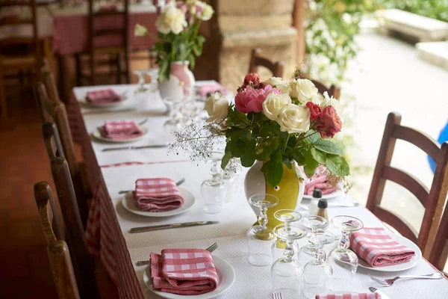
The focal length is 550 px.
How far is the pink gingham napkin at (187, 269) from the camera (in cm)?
138.2
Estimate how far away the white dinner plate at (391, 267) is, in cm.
148.0
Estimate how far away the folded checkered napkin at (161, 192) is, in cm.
179.5
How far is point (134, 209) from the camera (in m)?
1.791
